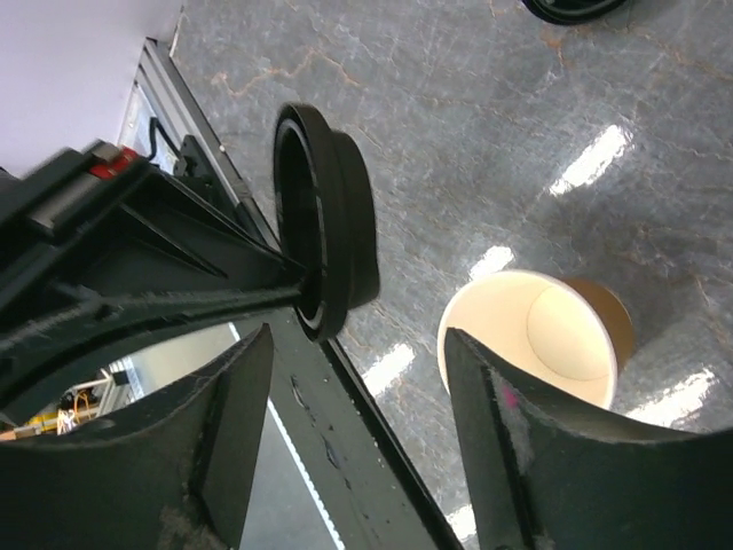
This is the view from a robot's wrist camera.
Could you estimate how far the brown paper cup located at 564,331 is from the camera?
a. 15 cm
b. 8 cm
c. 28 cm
c
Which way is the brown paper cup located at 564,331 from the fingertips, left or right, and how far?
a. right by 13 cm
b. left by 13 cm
a
